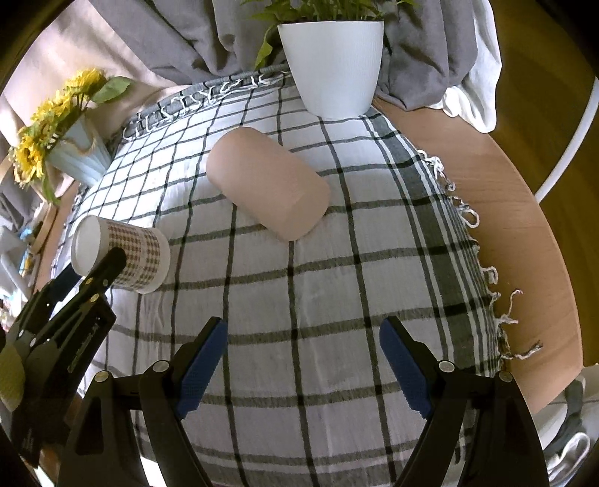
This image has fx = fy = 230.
Grasp planning: width of the pink cup seen at (268,184)?
A) 380 millimetres
B) 64 millimetres
C) 116 millimetres
D) 210 millimetres
B
Which is the far one, the white plant pot seen at (333,64) or the pink cup seen at (268,184)?
A) the white plant pot
B) the pink cup
A
